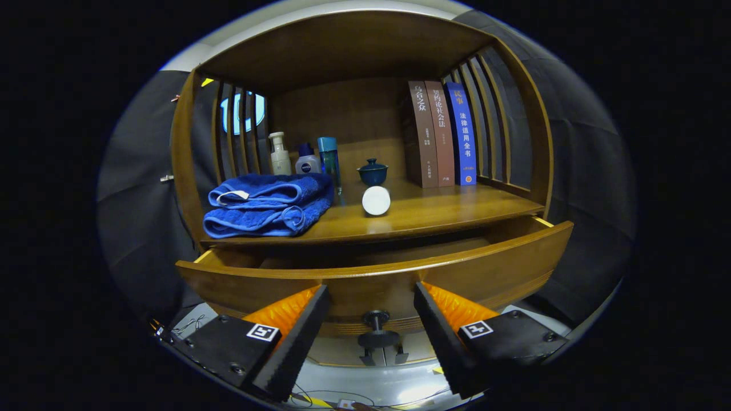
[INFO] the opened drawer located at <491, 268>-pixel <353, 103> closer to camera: The opened drawer located at <491, 268>
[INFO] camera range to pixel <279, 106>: 18 inches
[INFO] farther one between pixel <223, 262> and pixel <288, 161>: Pixel <288, 161>
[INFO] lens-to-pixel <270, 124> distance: 18 inches
